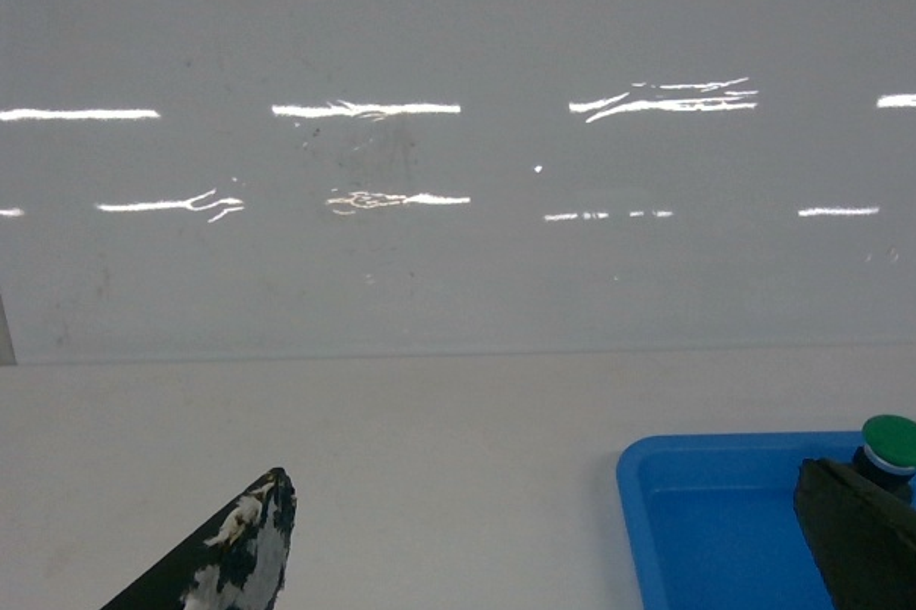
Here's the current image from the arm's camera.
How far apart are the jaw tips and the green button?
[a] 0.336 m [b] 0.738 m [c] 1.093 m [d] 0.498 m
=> [a] 0.336 m
